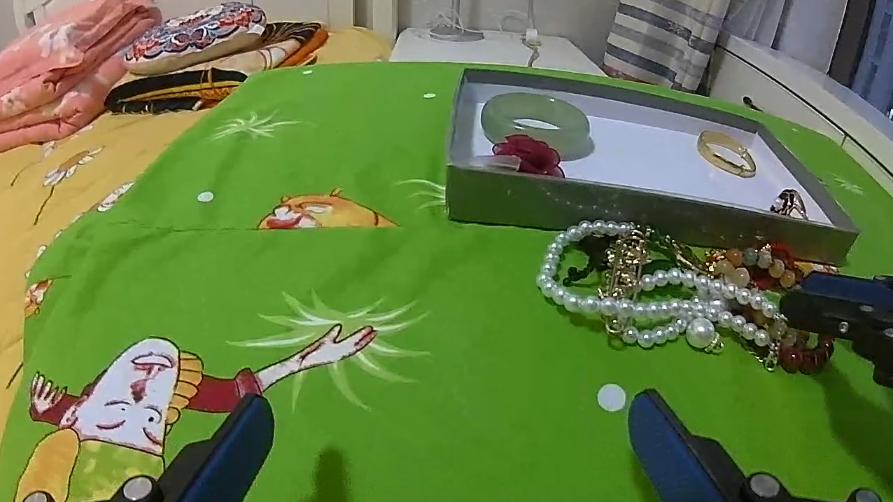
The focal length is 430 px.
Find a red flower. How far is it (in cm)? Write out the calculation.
Pixel: (540, 157)
Edge pixels: (492, 149), (560, 158)
Size in pixels = √((560 − 492)² + (158 − 149)²) = 69 px
Actual size ≈ 4.0 cm
Depth = focal length × actual size / size in pixels = 430 × 4.0 / 69 = 24.9 cm
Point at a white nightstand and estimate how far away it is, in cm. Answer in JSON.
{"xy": [416, 44], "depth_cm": 101.6}
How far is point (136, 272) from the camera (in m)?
0.187
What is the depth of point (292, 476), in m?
0.129
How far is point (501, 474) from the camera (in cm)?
13.5
